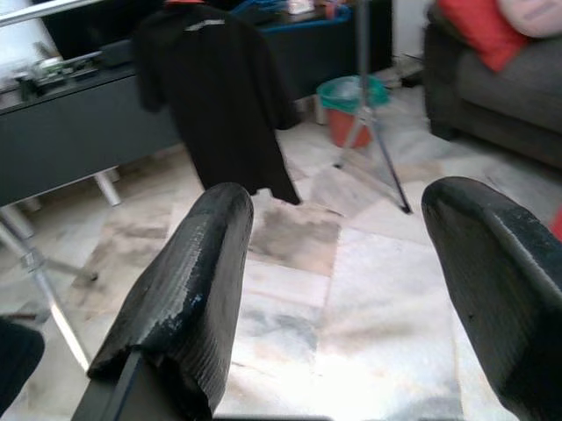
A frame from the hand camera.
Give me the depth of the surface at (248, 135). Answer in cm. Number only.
96.9
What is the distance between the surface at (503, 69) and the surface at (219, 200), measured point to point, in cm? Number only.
134.1
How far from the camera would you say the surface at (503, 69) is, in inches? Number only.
44.2
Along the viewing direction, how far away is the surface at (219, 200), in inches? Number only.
3.2
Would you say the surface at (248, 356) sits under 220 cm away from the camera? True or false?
True.
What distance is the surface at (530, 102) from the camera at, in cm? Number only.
108.2
